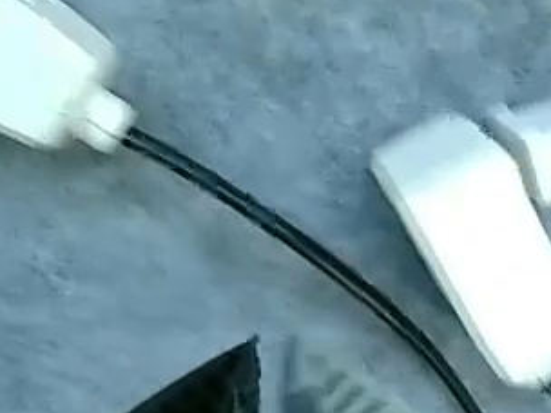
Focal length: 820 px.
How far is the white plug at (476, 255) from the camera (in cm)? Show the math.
Actual size ≈ 2.1 cm
Endpoints: (437, 279), (539, 219)
Size in pixels = √((539 - 437)² + (279 - 219)²) = 118 px
Depth = focal length × actual size / size in pixels = 820 × 2.1 / 118 = 14.6 cm
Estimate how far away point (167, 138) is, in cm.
16.2
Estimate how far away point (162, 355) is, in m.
0.183
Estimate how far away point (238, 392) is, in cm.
12.2
